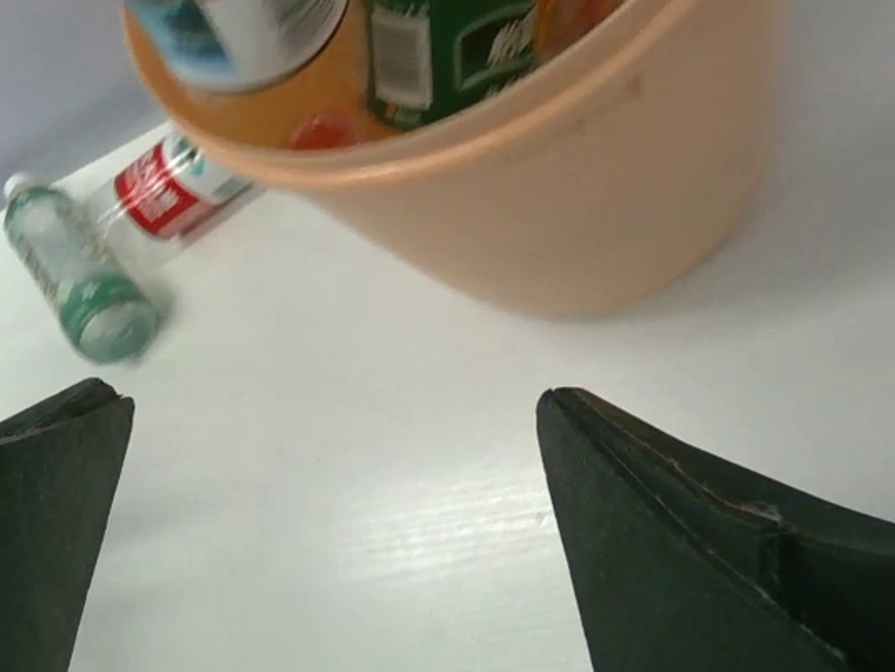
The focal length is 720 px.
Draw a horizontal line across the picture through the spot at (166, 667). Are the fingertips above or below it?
In the picture, the fingertips are above the spot at (166, 667).
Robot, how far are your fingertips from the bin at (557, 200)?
Distance is 12.5 centimetres.
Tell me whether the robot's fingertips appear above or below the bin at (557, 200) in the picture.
The robot's fingertips appear below the bin at (557, 200) in the picture.
